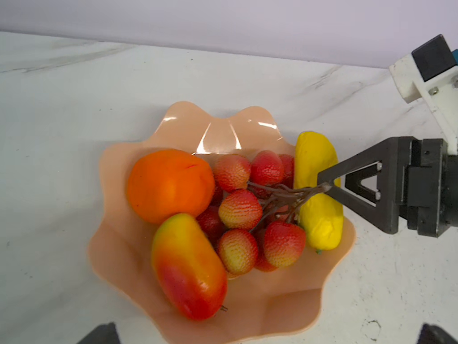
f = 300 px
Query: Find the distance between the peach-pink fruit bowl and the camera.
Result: 26.5cm.
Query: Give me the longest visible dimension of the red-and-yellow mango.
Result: 7.9cm.
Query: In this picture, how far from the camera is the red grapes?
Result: 27.6cm.
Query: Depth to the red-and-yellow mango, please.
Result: 23.2cm.
